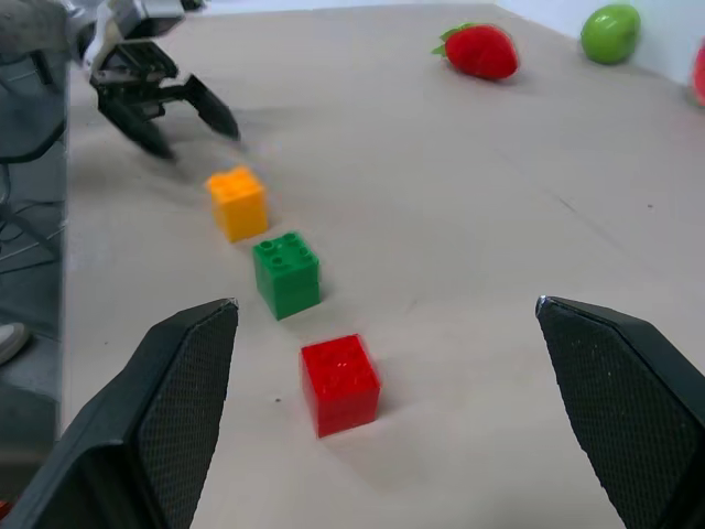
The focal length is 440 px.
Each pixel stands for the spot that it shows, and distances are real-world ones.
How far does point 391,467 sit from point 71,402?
6.30 inches

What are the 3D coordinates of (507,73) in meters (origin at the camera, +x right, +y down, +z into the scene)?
(0.199, -0.239, 0.547)

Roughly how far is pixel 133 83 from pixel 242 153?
10.1 cm

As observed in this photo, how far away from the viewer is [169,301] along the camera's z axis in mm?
266

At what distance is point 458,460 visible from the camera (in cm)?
19.8

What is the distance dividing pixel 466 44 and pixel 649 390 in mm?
570

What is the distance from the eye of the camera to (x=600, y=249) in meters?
0.319

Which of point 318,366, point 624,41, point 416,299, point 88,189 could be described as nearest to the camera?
point 318,366

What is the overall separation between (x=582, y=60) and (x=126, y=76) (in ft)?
2.013

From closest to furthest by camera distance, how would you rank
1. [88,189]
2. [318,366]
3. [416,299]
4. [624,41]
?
[318,366]
[416,299]
[88,189]
[624,41]

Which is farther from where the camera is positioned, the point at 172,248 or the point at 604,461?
the point at 172,248

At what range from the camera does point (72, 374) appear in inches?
8.96

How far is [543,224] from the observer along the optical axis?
34.0 centimetres

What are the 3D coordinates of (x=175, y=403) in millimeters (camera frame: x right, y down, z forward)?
(-26, 21, 66)

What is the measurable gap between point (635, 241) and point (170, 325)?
1.159 ft

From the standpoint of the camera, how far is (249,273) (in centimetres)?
28.7

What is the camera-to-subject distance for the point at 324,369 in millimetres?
194

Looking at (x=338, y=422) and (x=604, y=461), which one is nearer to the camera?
(x=604, y=461)

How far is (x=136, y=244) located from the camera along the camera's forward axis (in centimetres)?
30.4

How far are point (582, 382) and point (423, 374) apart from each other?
0.154 meters

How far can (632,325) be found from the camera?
0.075 metres

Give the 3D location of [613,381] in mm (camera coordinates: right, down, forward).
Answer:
(45, 20, 74)

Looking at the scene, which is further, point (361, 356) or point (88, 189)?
point (88, 189)
